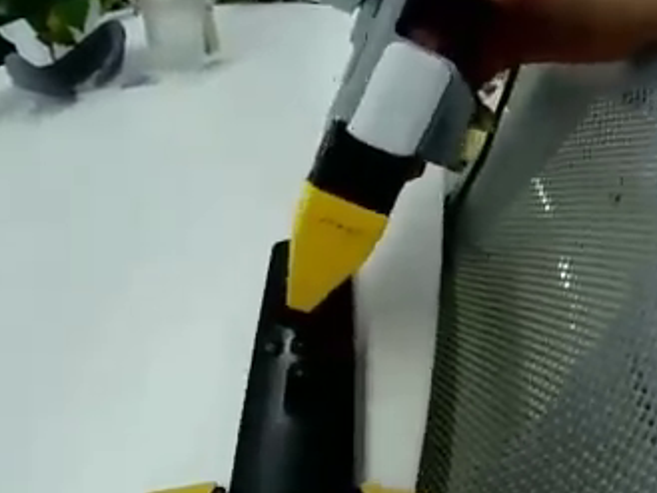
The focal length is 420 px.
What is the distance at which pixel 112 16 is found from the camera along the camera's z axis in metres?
0.495

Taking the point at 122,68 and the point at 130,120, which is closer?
the point at 130,120

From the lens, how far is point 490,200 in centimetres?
21.5

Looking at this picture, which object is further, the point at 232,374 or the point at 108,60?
the point at 108,60

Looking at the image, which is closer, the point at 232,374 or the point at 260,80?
the point at 232,374

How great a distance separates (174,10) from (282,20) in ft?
1.514

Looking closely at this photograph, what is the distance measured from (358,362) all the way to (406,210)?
0.375 feet

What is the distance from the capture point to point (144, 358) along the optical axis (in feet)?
0.520

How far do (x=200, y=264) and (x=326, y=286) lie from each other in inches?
3.50

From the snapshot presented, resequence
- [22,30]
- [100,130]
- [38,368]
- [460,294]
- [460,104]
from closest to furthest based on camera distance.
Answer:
[460,104] → [38,368] → [460,294] → [100,130] → [22,30]

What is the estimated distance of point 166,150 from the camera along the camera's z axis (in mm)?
312

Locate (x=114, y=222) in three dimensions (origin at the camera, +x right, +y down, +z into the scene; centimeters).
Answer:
(-12.9, -1.6, 23.4)

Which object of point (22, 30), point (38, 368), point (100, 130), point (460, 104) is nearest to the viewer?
point (460, 104)

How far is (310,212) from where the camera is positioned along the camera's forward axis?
129 mm

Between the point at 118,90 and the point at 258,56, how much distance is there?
20.7cm

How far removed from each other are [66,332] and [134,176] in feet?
0.482

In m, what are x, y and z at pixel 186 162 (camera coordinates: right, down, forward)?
(-0.103, -0.062, 0.293)

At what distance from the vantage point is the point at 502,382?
0.151 m

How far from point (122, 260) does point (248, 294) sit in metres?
0.076

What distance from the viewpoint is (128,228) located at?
22.9cm

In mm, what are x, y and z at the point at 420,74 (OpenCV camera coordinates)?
(25, -46, 104)

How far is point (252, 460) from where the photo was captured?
108 millimetres

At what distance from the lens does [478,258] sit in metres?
0.203
